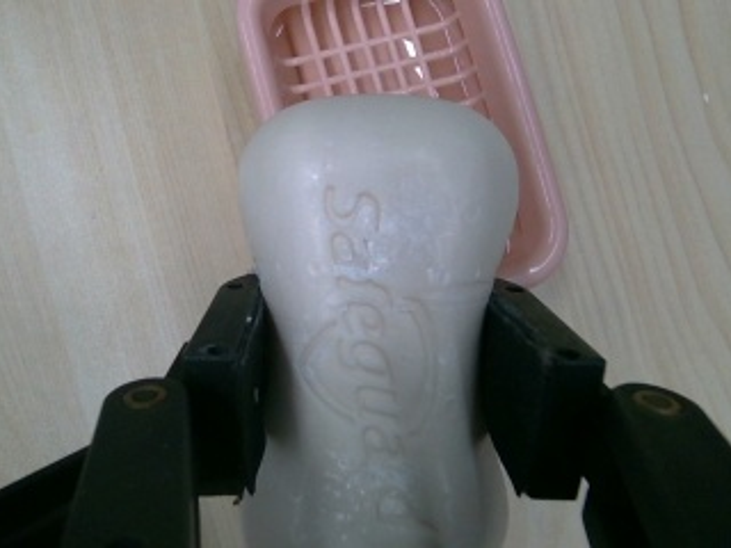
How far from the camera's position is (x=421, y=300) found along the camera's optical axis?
0.236ft

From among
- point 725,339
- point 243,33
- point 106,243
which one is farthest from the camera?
point 725,339

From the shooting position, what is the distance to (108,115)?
0.174 metres

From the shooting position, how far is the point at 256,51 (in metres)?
0.150

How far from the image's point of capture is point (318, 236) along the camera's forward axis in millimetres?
71

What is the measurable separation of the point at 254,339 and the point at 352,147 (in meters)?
0.032

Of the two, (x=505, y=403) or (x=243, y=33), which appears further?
(x=243, y=33)

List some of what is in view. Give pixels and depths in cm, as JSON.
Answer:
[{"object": "slatted pink dish", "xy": [407, 55], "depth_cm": 17.4}]

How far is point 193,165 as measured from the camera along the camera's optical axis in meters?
0.177

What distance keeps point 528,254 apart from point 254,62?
4.13 inches

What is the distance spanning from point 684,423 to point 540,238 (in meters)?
0.105

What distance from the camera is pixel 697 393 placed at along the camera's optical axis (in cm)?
20.2

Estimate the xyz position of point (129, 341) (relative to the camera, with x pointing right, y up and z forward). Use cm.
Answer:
(-8.5, -2.4, 17.1)

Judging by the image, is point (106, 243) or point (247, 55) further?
point (106, 243)

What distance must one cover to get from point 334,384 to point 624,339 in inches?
6.49

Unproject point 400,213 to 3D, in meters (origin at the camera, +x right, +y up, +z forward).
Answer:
(0.005, 0.008, 0.070)

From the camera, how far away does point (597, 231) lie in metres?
0.200

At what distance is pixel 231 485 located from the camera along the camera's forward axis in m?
0.070
